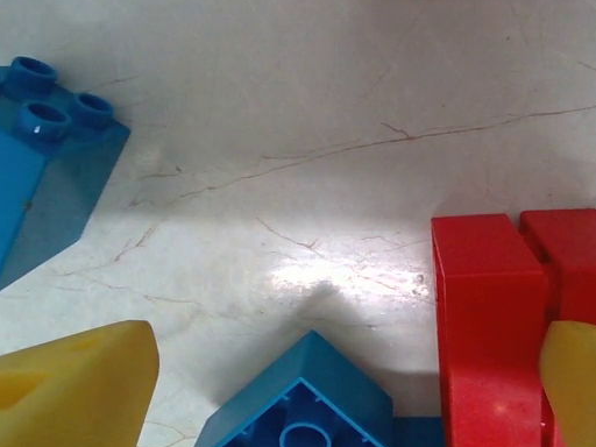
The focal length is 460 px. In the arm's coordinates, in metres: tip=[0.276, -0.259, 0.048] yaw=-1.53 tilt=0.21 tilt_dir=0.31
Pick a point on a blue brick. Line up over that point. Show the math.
Blue brick: at (51, 142)
Going straight down, the gripper lands at: (355, 272)
Offset right in the picture: about -0.062 m
Offset up in the picture: about 0.040 m
Picture right, in the arm's axes = (cos(yaw), sin(yaw)) = (cos(-1.53), sin(-1.53)) = (0.041, -0.999)
Picture up, in the arm's axes = (-sin(yaw), cos(yaw)) = (0.999, 0.041)
Move = offset right * picture right + offset up * picture up = -0.062 * (0.041, -0.999) + 0.040 * (0.999, 0.041) = (0.037, 0.064) m
New position = tip + move = (0.276, -0.259) + (0.037, 0.064) = (0.313, -0.195) m
Length of the move = sqrt(0.037^2 + 0.064^2) = 0.074 m
Lined up already (within 0.02 m)? 0.074 >= 0.02, so no
